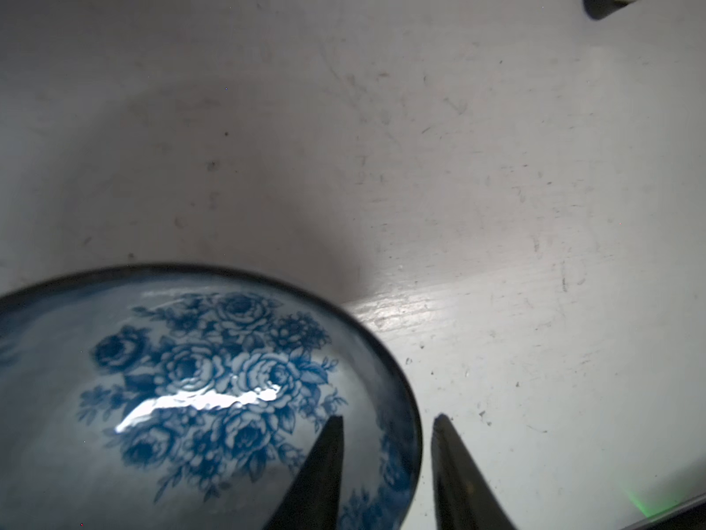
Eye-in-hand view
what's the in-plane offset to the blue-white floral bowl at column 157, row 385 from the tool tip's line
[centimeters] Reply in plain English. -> 7.4 centimetres left and 1.0 centimetres up should do it.
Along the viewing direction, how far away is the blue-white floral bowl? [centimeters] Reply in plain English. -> It's about 9.7 centimetres away.
